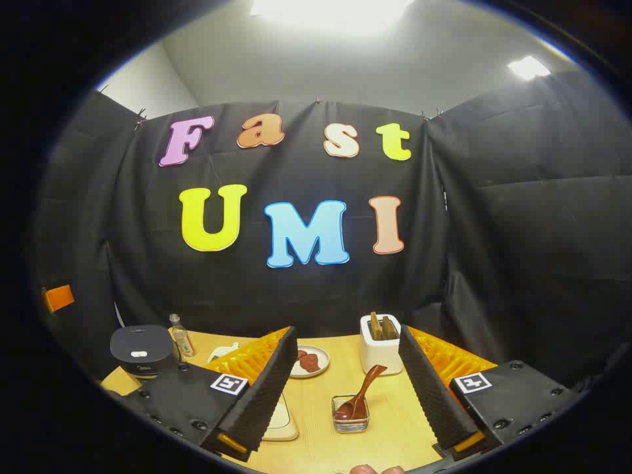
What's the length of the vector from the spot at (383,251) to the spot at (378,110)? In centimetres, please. 98.3 cm
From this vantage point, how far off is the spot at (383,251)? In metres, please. 0.962 m
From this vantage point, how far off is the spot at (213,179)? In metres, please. 0.839 m
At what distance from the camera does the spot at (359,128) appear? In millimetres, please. 1007 mm
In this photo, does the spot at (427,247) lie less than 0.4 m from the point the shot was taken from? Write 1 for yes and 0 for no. 0
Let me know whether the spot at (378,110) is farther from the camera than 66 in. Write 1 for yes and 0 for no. 0
